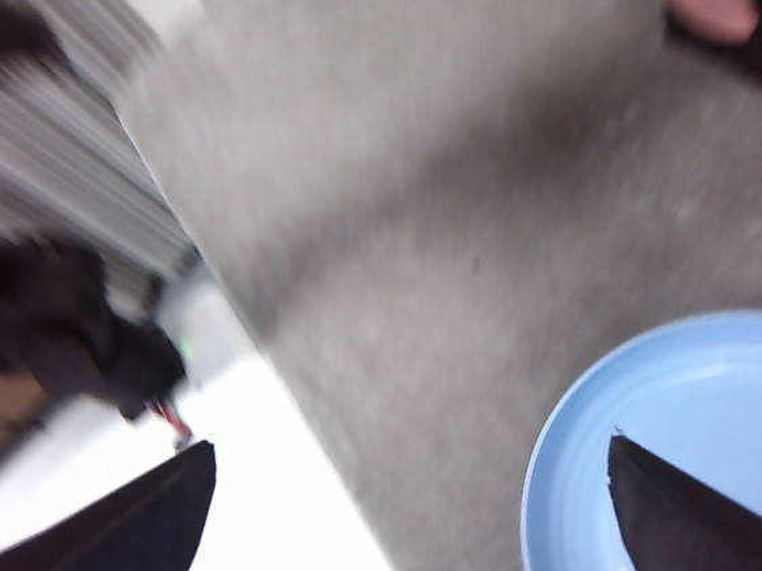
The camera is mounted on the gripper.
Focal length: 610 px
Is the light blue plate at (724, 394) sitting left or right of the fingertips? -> right
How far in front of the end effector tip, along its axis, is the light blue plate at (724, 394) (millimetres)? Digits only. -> 155
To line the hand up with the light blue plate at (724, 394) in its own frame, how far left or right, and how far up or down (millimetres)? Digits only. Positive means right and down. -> 149, 71
